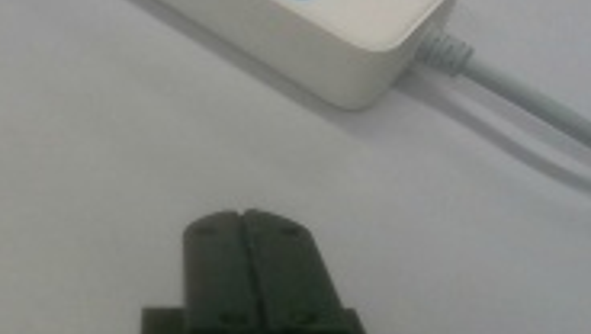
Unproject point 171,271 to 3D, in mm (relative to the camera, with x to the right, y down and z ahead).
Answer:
(-35, 30, 195)

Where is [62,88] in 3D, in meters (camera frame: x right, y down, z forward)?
(-0.079, -0.027, 0.229)

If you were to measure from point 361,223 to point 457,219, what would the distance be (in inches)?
1.26

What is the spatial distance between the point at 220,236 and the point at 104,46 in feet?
0.51

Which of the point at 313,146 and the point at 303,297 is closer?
the point at 303,297

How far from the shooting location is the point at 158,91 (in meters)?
0.24

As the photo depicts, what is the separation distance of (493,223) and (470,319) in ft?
0.12

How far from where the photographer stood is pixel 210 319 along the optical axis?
0.08m

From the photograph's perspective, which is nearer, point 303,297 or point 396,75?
point 303,297

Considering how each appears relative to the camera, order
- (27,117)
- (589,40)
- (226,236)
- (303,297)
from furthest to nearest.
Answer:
1. (589,40)
2. (27,117)
3. (226,236)
4. (303,297)

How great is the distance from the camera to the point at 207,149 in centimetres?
22.6

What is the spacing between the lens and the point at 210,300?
0.280 feet

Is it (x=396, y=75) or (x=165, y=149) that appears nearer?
(x=165, y=149)

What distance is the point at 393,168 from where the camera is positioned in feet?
0.78

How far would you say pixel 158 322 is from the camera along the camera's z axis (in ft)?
0.28

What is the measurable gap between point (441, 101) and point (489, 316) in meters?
0.09

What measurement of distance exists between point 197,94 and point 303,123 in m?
0.04

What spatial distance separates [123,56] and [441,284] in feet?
0.43

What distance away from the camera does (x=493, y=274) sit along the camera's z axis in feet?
0.72

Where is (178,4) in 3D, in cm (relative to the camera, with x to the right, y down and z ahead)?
(-4.4, -6.0, 25.9)

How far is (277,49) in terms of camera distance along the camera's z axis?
0.25m

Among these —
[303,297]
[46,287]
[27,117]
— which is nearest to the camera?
[303,297]

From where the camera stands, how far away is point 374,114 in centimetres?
25.3
